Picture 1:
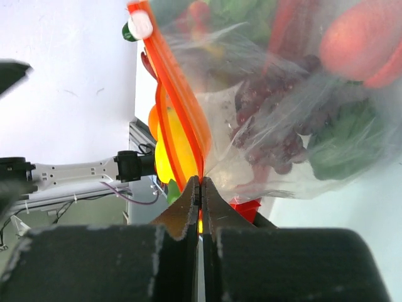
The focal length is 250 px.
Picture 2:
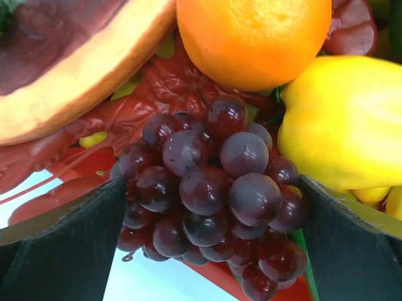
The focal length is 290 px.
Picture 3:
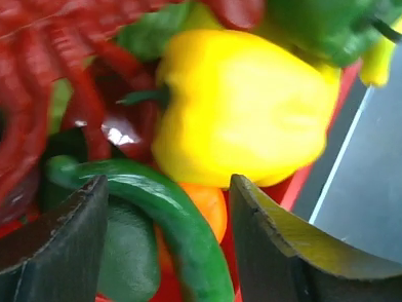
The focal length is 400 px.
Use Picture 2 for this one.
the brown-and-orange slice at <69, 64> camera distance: 17cm
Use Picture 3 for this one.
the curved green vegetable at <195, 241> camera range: 21cm
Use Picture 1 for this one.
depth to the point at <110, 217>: 116cm
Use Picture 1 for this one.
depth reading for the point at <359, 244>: 3cm
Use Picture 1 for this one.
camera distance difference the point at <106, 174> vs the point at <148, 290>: 60cm
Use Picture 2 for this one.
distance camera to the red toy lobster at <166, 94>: 19cm
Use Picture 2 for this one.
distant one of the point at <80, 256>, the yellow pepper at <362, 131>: the yellow pepper at <362, 131>
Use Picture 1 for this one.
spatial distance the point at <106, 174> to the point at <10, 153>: 45cm
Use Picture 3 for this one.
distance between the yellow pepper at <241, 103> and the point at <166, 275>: 13cm
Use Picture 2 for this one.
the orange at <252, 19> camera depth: 12cm
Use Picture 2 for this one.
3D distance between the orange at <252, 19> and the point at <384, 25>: 11cm
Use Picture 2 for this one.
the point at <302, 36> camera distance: 13cm
